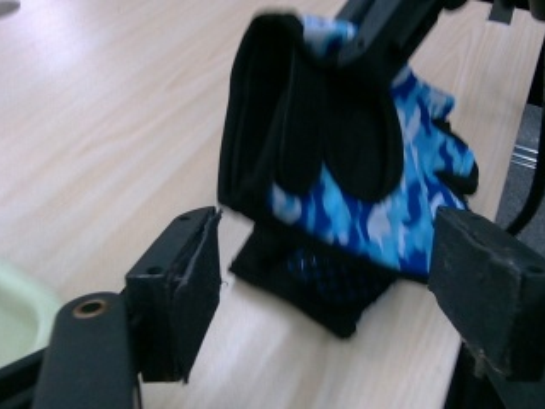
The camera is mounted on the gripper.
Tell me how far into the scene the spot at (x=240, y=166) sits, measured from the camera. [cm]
11.3
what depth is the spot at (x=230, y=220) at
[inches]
8.7
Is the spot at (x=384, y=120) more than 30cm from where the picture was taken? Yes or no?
No.
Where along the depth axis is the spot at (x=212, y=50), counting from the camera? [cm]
33.7
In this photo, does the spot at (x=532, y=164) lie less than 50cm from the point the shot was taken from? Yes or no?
No.
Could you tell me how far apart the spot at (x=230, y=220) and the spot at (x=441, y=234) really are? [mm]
146
